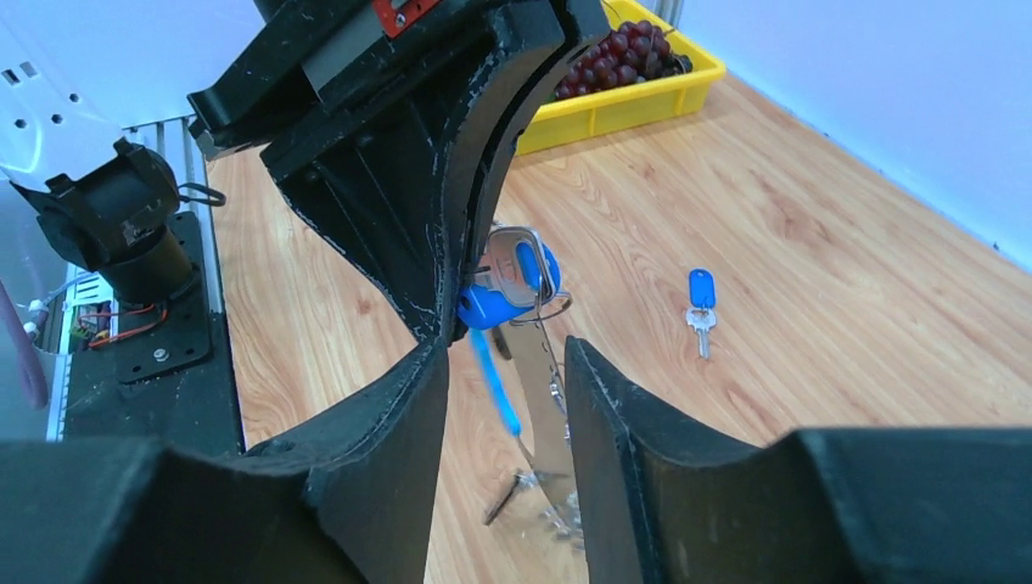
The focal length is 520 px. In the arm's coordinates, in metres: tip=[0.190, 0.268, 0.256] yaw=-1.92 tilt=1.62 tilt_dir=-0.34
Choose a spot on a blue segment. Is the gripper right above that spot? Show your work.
Blue segment: at (484, 309)
Where the gripper would land: (496, 578)
Error right in the picture ≈ -0.002 m
Error up in the picture ≈ 0.021 m
Picture right, in the arm's axes = (cos(yaw), sin(yaw)) = (cos(-1.92), sin(-1.92)) = (-0.342, -0.940)
Picture up, in the arm's axes = (-sin(yaw), cos(yaw)) = (0.940, -0.342)
Move = error right × picture right + error up × picture up = -0.002 × (-0.342, -0.940) + 0.021 × (0.940, -0.342) = (0.020, -0.005) m
Target = tip + move = (0.190, 0.268) + (0.020, -0.005) = (0.210, 0.263) m
Distance to move = √(0.020² + (-0.005)²) = 0.021 m
Lined up (within 0.02 m)? 0.021 ≥ 0.02, so no
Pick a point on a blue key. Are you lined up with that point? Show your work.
Blue key: at (700, 280)
Where the gripper would land: (496, 578)
Error right in the picture ≈ 0.184 m
Error up in the picture ≈ 0.249 m
Picture right, in the arm's axes = (cos(yaw), sin(yaw)) = (cos(-1.92), sin(-1.92)) = (-0.342, -0.940)
Picture up, in the arm's axes = (-sin(yaw), cos(yaw)) = (0.940, -0.342)
Move = error right × picture right + error up × picture up = 0.184 × (-0.342, -0.940) + 0.249 × (0.940, -0.342) = (0.171, -0.258) m
Target = tip + move = (0.190, 0.268) + (0.171, -0.258) = (0.361, 0.010) m
Distance to move = √(0.171² + (-0.258)²) = 0.310 m
Lined up (within 0.02 m)? 0.310 ≥ 0.02, so no
